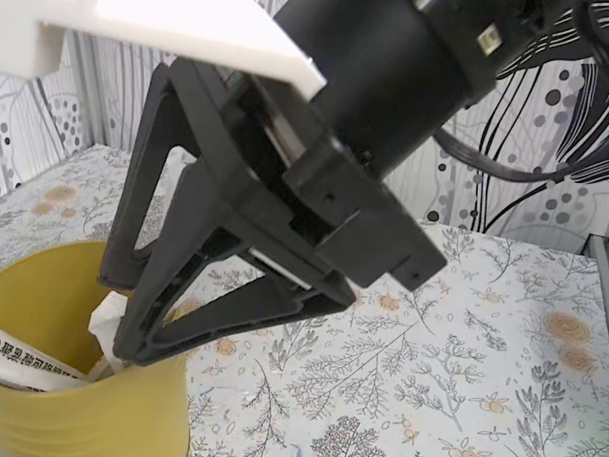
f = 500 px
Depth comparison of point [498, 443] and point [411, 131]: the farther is point [498, 443].
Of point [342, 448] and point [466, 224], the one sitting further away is point [466, 224].
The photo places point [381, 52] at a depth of 12.8 cm.
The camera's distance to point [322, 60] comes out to 13.0 cm.
